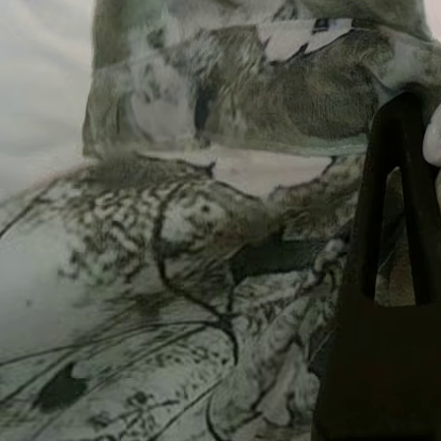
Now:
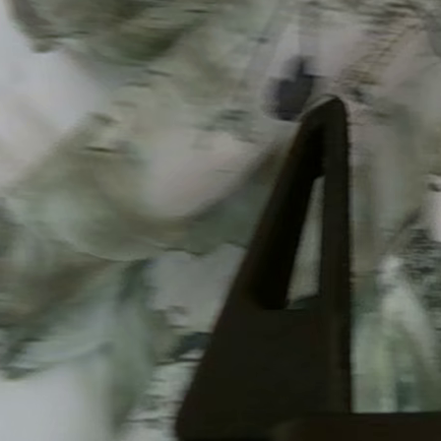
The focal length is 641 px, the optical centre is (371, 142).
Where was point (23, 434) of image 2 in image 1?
out of view
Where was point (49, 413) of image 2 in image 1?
out of view
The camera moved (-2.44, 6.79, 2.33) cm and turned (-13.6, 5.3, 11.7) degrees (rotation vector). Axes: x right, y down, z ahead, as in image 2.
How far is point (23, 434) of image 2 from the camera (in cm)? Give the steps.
Match in image 1: out of view, so can't triangulate
Depth ~ 29.5 cm
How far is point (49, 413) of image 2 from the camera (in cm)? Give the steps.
Match in image 1: out of view, so can't triangulate
Depth ~ 30.3 cm
